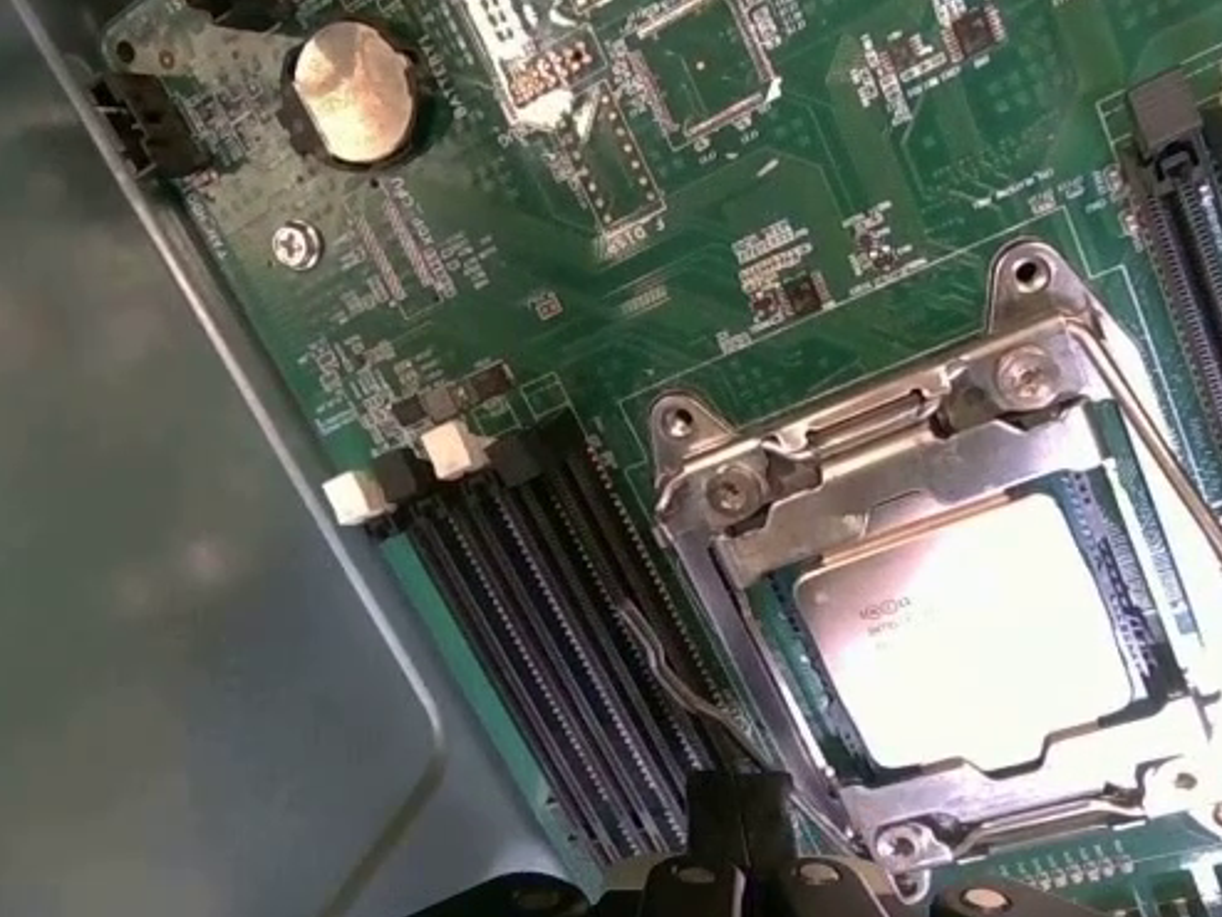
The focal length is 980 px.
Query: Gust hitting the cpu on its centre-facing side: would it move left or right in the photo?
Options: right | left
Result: right
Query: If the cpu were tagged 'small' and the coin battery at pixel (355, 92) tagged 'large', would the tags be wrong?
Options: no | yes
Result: yes
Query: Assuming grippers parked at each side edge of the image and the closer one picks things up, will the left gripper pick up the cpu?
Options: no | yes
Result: no
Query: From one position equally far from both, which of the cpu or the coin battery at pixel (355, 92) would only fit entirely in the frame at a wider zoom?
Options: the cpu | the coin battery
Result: the cpu
